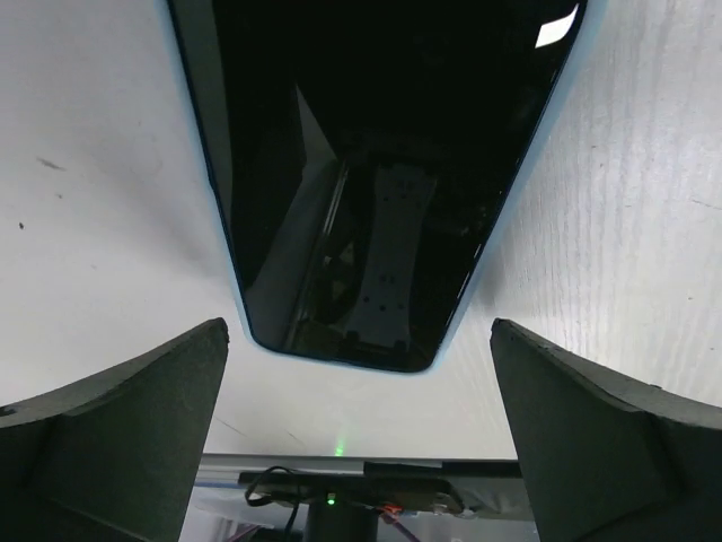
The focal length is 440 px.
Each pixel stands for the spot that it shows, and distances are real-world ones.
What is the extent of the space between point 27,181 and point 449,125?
12.4 centimetres

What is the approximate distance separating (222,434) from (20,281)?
192mm

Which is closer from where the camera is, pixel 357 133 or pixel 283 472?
pixel 357 133

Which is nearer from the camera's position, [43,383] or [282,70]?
[282,70]

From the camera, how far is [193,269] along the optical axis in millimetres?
157

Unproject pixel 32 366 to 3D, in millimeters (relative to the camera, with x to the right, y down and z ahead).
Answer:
(-201, 54, 266)

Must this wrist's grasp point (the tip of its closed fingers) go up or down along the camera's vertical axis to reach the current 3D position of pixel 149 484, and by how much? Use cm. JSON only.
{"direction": "down", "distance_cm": 2.8}

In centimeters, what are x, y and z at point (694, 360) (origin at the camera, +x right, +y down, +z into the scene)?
(12.3, 3.1, 16.2)

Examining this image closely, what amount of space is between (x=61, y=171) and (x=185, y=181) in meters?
0.037

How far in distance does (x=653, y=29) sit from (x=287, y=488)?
1.347 feet

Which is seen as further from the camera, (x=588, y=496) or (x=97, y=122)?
(x=97, y=122)

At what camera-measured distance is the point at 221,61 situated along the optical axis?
0.302 feet

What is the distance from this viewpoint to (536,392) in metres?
0.111

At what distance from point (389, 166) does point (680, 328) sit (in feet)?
0.381

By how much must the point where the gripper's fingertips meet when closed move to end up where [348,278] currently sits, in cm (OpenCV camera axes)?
(-0.3, -1.7, -0.5)

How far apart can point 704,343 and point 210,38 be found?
178mm

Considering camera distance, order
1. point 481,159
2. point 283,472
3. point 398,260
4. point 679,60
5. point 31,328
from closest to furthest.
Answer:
1. point 679,60
2. point 481,159
3. point 398,260
4. point 31,328
5. point 283,472

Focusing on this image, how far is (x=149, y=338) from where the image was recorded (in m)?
0.210

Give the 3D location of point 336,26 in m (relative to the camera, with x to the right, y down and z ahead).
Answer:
(-0.005, -0.047, 0.083)

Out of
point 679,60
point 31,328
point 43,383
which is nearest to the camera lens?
point 679,60

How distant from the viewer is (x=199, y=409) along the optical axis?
0.408 ft

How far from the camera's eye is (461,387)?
207 millimetres

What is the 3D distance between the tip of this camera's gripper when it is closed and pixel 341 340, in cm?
2.7

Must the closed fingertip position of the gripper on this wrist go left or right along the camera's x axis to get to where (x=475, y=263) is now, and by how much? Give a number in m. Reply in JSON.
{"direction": "right", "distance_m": 0.035}

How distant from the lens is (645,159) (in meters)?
0.098

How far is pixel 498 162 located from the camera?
4.04 inches

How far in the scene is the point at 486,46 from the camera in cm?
8.2
